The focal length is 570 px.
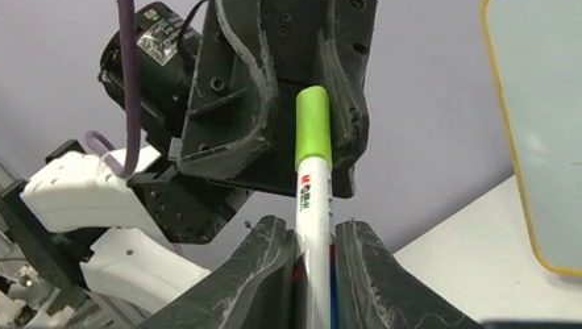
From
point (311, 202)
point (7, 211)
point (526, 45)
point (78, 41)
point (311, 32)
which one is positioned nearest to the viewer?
point (311, 202)

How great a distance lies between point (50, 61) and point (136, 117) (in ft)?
1.476

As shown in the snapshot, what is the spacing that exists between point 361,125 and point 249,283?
102 millimetres

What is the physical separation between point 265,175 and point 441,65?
54.6 cm

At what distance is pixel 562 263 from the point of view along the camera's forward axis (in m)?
0.528

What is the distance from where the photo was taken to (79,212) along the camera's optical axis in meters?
0.506

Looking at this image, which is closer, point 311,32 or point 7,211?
point 311,32

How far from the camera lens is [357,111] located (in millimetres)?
188

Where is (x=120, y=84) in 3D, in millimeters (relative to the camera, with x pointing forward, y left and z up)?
(356, 104, 49)

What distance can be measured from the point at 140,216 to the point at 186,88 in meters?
0.145

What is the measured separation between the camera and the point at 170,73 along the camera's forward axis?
32.7 centimetres

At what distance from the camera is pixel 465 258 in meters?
0.682

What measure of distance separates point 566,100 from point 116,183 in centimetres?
37.8

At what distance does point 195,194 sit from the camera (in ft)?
1.218

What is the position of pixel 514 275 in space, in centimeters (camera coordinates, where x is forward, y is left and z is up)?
(60.0, -24.0, -12.0)

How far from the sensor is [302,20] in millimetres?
266

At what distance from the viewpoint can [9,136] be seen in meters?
0.758

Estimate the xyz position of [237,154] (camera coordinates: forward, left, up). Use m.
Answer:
(0.226, 0.020, 0.004)

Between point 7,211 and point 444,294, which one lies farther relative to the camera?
point 444,294

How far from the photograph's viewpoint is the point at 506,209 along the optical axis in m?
0.709

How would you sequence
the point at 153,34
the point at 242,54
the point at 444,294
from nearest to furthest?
the point at 242,54, the point at 153,34, the point at 444,294

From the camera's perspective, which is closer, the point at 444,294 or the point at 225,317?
the point at 225,317

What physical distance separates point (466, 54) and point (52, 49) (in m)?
0.525
